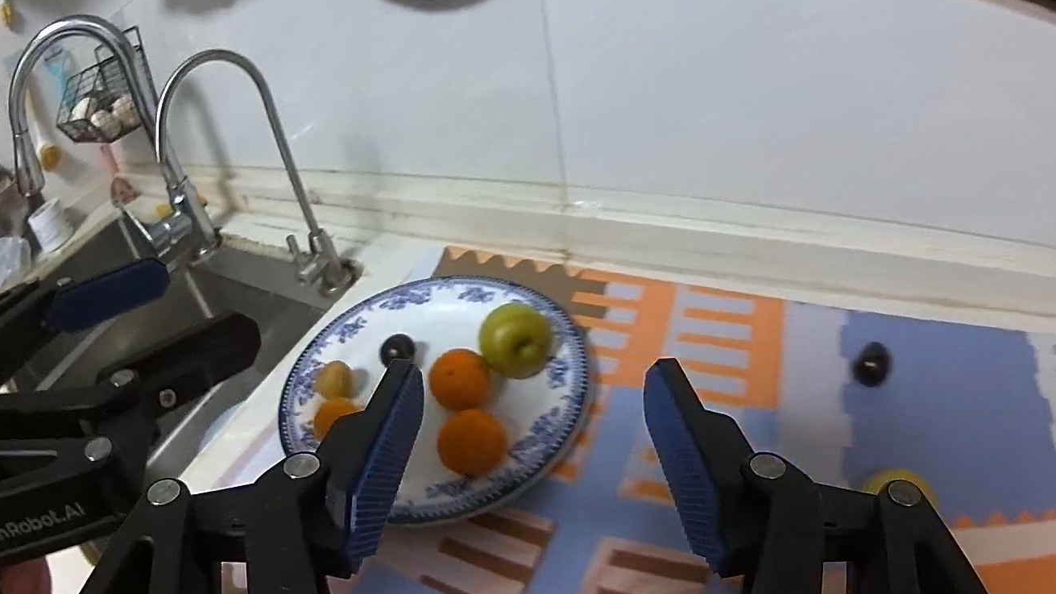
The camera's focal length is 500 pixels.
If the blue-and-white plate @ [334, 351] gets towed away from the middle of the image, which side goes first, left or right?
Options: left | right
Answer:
left
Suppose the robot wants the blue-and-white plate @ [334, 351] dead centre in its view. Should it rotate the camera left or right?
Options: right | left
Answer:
left
